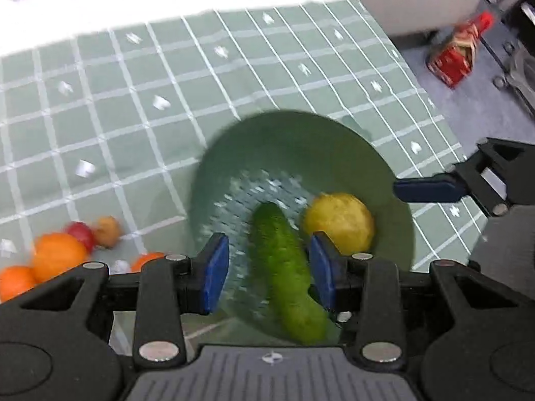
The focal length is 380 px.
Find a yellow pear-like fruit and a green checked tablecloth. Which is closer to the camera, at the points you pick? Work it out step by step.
Yellow pear-like fruit: at (338, 221), depth ~ 31.4 cm
Green checked tablecloth: at (117, 96), depth ~ 36.5 cm
Comparison: 31.4 < 36.5
Closer: yellow pear-like fruit
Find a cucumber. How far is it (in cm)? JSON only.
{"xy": [287, 269], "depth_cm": 26.2}
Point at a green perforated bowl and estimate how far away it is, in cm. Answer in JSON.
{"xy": [341, 152], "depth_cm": 34.9}
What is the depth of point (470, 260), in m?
0.143
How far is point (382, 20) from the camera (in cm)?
94.0
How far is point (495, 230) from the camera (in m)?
0.146
